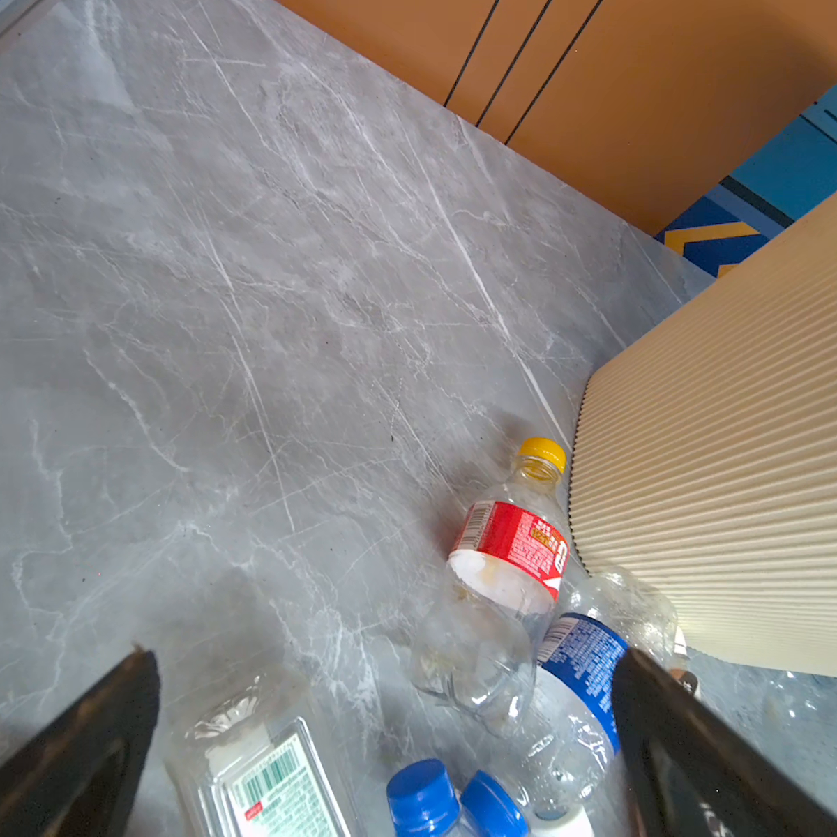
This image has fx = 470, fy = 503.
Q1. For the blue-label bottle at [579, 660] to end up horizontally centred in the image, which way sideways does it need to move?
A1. left

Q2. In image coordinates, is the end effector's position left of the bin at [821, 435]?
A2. yes

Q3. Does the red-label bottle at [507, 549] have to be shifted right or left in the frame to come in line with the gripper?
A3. left

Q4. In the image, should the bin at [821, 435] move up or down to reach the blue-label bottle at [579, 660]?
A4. down

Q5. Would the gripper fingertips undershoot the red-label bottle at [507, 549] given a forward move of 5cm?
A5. yes

